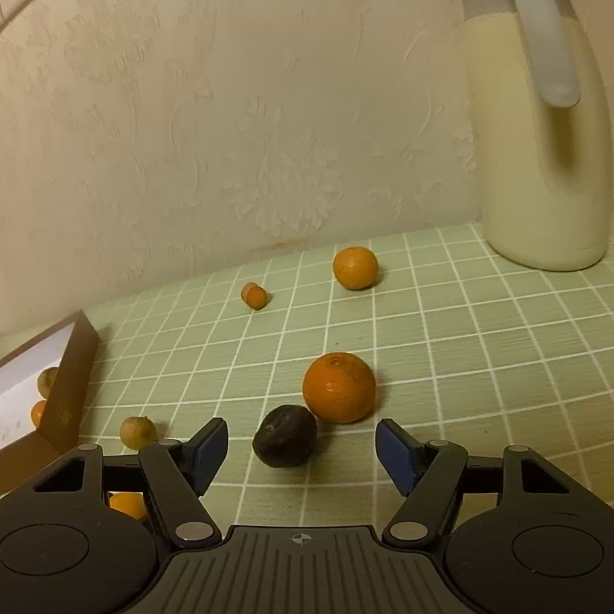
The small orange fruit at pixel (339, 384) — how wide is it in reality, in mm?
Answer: 41 millimeters, roughly.
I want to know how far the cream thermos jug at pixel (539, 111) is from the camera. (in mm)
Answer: That's 177 millimeters.
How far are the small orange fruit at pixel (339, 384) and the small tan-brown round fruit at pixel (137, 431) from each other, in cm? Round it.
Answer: Straight line: 14 centimeters.
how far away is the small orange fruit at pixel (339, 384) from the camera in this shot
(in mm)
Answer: It's roughly 197 millimeters from the lens.
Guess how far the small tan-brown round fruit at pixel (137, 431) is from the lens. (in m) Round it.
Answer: Roughly 0.23 meters.
